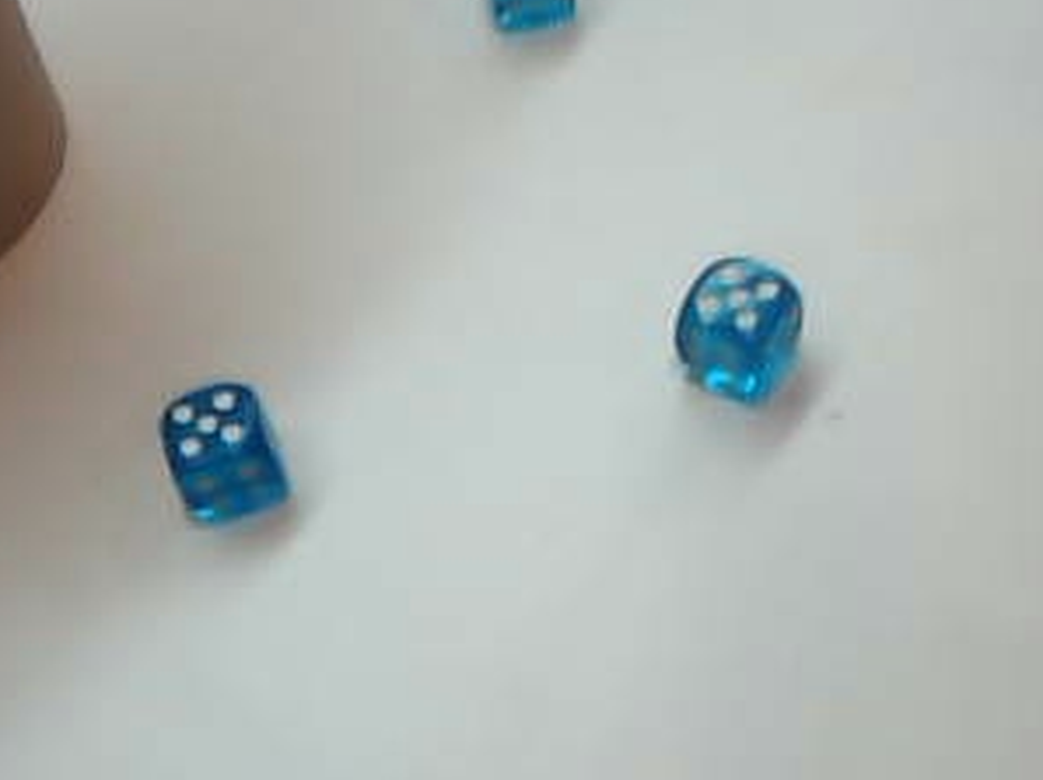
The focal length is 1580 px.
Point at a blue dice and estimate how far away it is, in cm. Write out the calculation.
Position in the image: (743, 309)
Edges: (718, 393), (761, 263)
Apparent span = √((761 - 718)² + (393 - 263)²) = 137 px
Actual span ≈ 1.6 cm
Depth = focal length · actual span / apparent span = 1580 · 1.6 / 137 = 18.5 cm
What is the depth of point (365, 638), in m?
0.178
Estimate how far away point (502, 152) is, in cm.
21.3
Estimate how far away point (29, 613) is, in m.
0.186
